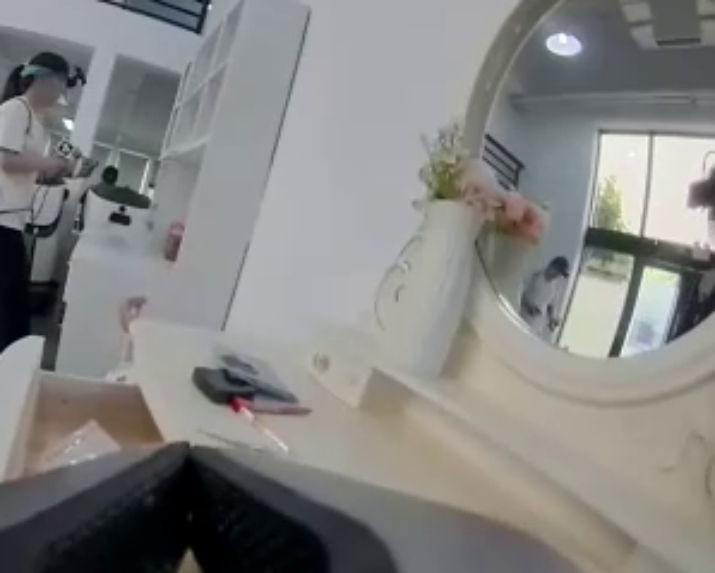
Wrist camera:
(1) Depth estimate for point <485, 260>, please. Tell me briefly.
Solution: Approximately 0.562m.
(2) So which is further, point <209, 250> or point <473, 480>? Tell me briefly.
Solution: Point <209, 250>.
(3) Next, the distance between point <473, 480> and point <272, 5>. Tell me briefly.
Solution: Estimated: 1.508m.
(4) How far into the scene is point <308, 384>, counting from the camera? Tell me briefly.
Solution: Maybe 0.586m.
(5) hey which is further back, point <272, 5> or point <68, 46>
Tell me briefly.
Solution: Farther: point <68, 46>
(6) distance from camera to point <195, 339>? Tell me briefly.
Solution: Looks like 0.597m.
